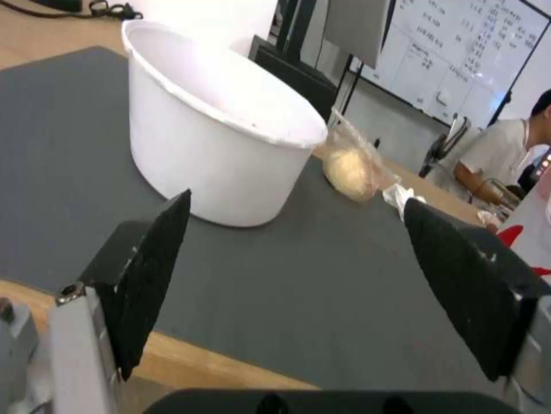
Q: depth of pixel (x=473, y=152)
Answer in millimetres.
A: 1891 mm
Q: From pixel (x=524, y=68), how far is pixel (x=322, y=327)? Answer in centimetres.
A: 361.5 cm
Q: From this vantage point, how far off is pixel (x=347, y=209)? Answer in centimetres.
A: 44.5 cm
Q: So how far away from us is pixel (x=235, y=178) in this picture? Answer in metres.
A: 0.246 m
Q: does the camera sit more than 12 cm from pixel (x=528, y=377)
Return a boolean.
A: false
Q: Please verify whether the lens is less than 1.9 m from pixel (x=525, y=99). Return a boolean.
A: false
